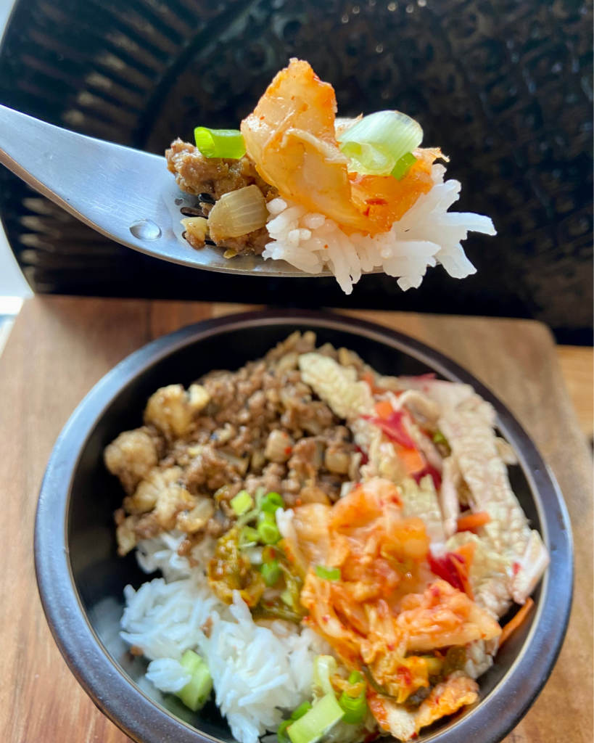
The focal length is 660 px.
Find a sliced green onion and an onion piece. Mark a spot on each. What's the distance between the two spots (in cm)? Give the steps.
Sliced green onion: pixel (383, 138), depth ≈ 13.0 cm
Onion piece: pixel (238, 213), depth ≈ 13.9 cm
Offset across the image ≈ 3.2 cm
Depth offset = 13.9 − 13.0 = 0.9 cm
Straight-line distance = √(offset across the image² + depth offset²) = √(3.2² + 0.9²) = 3.3 cm
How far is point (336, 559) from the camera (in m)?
0.164
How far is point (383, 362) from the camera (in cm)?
20.8
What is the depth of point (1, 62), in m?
0.181
